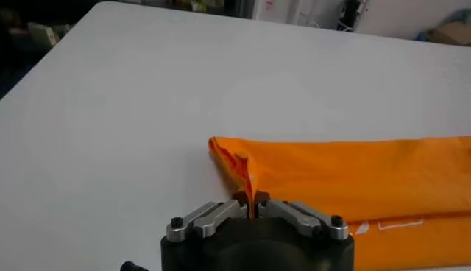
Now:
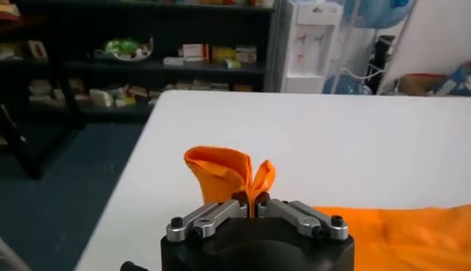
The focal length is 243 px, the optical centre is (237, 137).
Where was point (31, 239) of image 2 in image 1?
out of view
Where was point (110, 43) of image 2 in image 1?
out of view
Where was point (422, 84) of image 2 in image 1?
hidden
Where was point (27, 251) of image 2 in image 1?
out of view
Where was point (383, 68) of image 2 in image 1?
[351, 26]
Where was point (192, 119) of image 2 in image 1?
[129, 30]
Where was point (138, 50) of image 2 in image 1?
out of view
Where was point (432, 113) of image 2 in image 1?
[386, 50]
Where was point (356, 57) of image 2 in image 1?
[327, 14]
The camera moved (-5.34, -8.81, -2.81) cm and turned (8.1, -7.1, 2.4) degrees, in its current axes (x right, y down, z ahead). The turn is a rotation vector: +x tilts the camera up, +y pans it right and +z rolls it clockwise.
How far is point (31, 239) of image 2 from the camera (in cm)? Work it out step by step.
Match in image 1: out of view, so can't triangulate
Depth by eye: about 110.7 cm
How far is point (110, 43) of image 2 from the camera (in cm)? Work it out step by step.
Match in image 1: out of view, so can't triangulate
Depth by eye: about 155.3 cm
